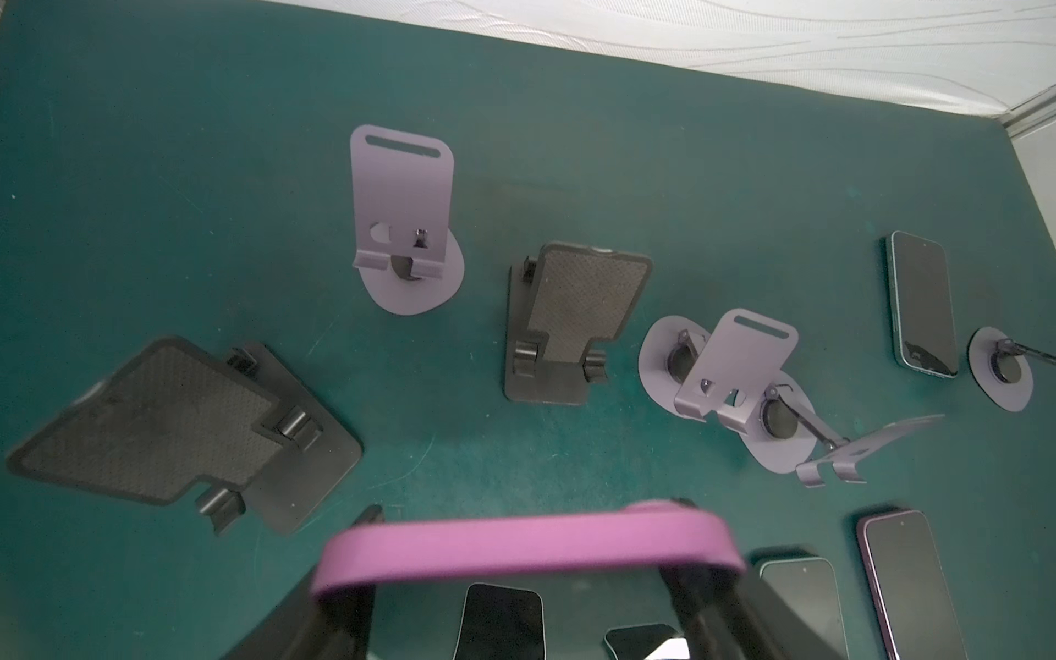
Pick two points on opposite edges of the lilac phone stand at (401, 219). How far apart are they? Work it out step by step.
True span: about 5.9 cm
Edges: (355, 221), (449, 218)
Span in the image = sqrt((449 - 355)^2 + (221 - 218)^2) = 94 px
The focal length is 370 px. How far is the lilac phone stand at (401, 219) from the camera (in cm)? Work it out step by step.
Distance from the camera = focal length * true span / span in the image = 370 * 5.9 / 94 = 23.2 cm
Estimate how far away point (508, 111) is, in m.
0.369
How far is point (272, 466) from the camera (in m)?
0.251
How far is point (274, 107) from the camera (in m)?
0.324
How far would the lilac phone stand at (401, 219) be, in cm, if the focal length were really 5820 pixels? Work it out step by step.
Distance from the camera = focal length * true span / span in the image = 5820 * 5.9 / 94 = 365.3 cm
